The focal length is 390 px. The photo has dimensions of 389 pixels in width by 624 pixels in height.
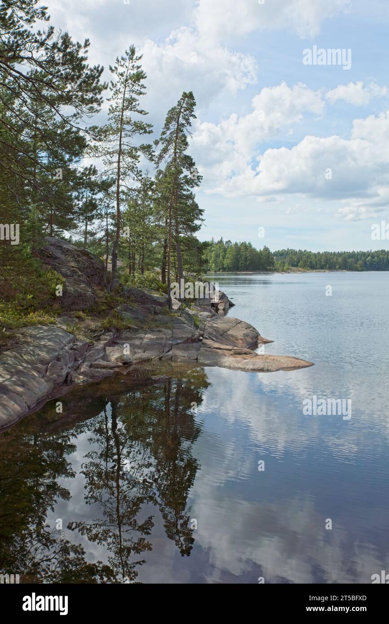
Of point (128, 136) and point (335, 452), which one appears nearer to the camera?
point (335, 452)

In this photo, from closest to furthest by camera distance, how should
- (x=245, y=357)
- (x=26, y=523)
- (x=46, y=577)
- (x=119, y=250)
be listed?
(x=46, y=577) → (x=26, y=523) → (x=245, y=357) → (x=119, y=250)

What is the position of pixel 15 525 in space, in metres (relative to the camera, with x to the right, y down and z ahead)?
(-3.84, 4.58, 8.37)

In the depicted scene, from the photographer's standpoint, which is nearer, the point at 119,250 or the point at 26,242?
the point at 26,242

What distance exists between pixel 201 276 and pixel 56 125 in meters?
26.5

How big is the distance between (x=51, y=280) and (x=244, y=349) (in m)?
13.5

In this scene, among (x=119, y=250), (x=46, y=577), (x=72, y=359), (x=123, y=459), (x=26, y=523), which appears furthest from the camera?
(x=119, y=250)

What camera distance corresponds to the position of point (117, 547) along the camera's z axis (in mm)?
7906

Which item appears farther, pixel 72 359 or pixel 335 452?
pixel 72 359

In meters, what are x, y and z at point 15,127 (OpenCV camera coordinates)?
(-7.58, -7.84, 16.56)

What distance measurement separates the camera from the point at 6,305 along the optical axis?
765 inches

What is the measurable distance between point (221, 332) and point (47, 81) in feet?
70.6

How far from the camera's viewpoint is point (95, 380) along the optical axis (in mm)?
19578

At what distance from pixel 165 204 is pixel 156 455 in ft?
79.0

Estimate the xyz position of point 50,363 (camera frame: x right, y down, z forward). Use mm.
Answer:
(-6476, 2334, 17562)

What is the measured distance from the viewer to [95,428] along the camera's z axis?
13.9 m

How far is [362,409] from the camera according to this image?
1634 cm

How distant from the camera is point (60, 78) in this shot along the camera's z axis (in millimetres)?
12508

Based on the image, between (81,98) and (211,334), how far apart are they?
63.7 feet

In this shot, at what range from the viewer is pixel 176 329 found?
26891mm

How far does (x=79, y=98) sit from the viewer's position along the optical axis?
13266 mm

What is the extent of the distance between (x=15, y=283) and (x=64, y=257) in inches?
525

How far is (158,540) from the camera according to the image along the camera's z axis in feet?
26.5
